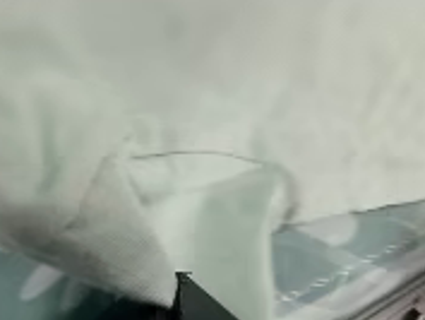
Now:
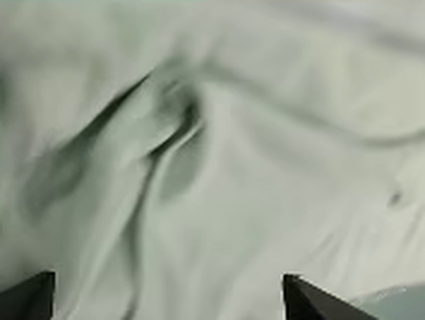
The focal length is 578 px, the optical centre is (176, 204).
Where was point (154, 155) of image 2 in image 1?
out of view
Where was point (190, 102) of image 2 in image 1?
out of view
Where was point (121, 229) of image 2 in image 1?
out of view
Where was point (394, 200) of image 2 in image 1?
out of view
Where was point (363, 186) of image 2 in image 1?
out of view
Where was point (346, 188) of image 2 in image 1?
out of view
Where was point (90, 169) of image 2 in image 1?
out of view
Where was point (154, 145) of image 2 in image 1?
out of view
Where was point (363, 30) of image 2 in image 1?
out of view
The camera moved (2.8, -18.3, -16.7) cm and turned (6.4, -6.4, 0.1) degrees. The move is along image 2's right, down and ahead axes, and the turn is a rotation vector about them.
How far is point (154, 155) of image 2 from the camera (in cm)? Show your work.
In image 1: out of view, so can't triangulate
Depth ≈ 25.1 cm
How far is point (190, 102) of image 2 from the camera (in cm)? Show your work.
In image 1: out of view, so can't triangulate
Depth ≈ 25.0 cm
